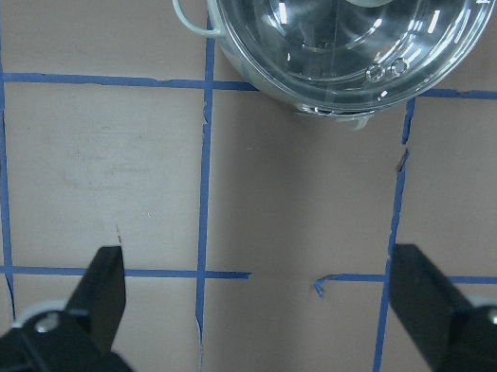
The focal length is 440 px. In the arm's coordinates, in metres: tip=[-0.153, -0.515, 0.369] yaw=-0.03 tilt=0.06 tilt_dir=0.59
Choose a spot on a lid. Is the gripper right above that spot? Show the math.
Lid: pixel (352, 15)
Spot straight below the gripper: (224, 129)
Offset right in the picture ≈ 0.130 m
Offset up in the picture ≈ 0.121 m
Picture right, in the arm's axes = (cos(yaw), sin(yaw)) = (cos(-0.03), sin(-0.03)) = (1.000, -0.030)
Picture up, in the arm's axes = (-sin(yaw), cos(yaw)) = (0.030, 1.000)
Move = offset right · picture right + offset up · picture up = 0.130 · (1.000, -0.030) + 0.121 · (0.030, 1.000) = (0.134, 0.117) m
Target = tip + move = (-0.153, -0.515) + (0.134, 0.117) = (-0.019, -0.398) m
Distance to move = √(0.134² + 0.117²) = 0.178 m
Lined up (within 0.02 m)? 0.178 ≥ 0.02, so no
